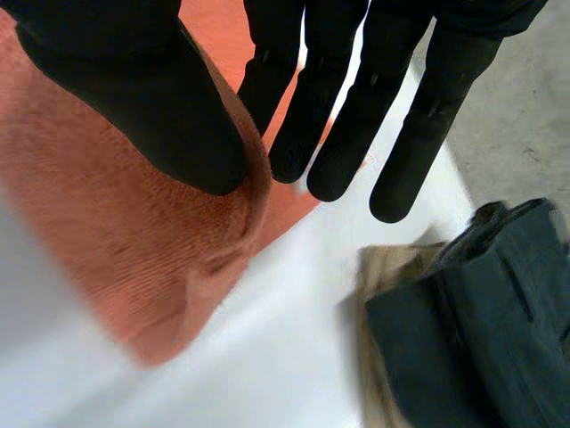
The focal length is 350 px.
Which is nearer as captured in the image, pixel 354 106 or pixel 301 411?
pixel 354 106

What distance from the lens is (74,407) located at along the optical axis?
0.545 ft

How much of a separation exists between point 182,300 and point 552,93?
572mm

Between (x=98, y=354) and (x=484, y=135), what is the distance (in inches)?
23.82

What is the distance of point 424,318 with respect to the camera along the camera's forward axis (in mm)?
235

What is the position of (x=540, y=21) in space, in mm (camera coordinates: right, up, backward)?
(355, 260, -479)

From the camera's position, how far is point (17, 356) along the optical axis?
0.518ft

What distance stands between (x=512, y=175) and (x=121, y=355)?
602 mm

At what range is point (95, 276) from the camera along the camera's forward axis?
18.8 cm

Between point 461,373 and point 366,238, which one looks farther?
point 366,238

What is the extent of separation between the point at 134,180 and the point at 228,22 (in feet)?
0.608

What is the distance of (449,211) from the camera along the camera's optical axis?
0.528m

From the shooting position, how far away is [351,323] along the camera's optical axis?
310mm

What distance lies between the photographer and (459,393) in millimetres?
219

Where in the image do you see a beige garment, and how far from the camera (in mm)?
[384,275], 309 mm

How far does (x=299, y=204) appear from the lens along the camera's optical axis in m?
0.310

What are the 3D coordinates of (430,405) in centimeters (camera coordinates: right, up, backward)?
(9.8, -12.8, -22.9)

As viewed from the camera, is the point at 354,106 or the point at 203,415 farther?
the point at 203,415
